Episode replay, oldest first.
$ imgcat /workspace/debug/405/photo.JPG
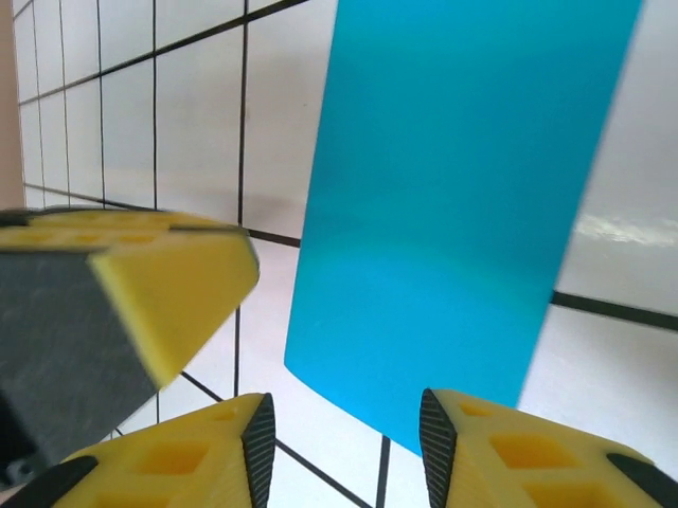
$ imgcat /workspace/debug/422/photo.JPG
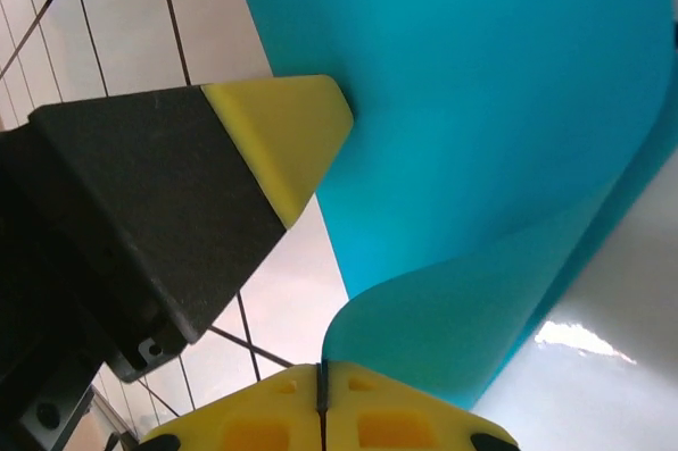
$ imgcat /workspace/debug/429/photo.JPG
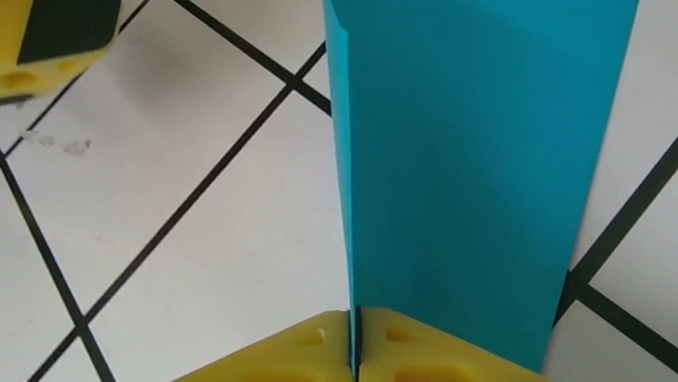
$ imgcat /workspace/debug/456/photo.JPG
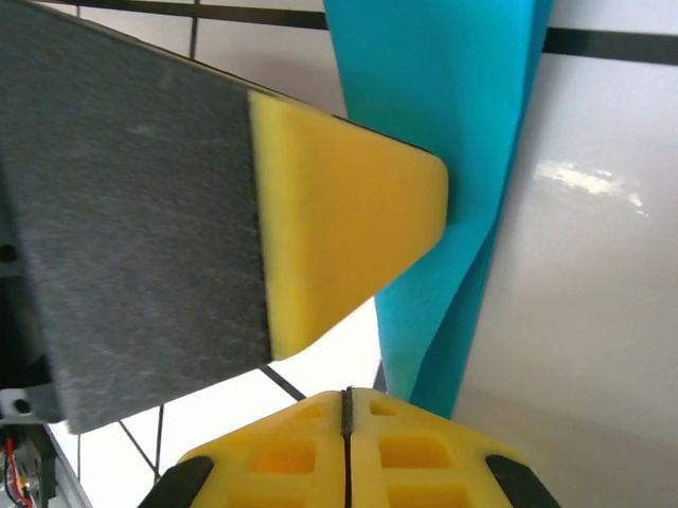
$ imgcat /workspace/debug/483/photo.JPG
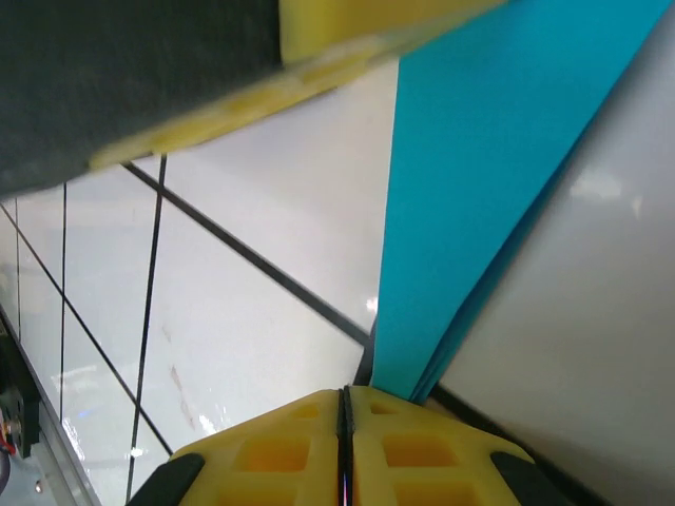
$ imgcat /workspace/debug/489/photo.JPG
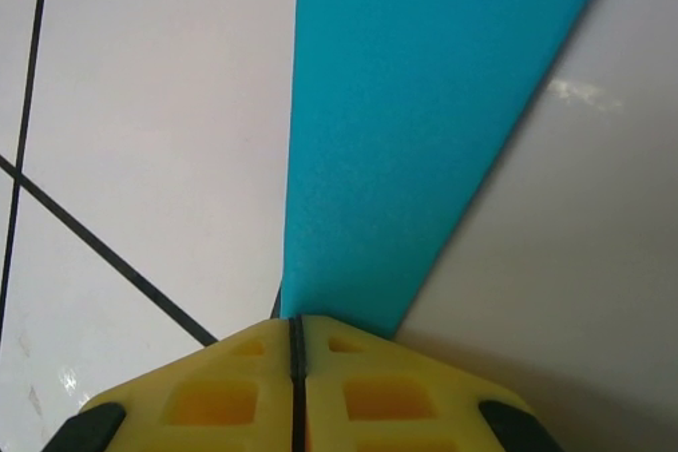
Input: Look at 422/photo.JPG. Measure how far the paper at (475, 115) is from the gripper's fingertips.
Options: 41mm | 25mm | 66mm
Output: 66mm
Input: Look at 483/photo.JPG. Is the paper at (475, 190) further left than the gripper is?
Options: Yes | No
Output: No
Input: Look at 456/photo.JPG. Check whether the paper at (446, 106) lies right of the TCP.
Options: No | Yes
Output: Yes
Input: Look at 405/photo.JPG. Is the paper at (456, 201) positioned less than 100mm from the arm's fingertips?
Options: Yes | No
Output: Yes
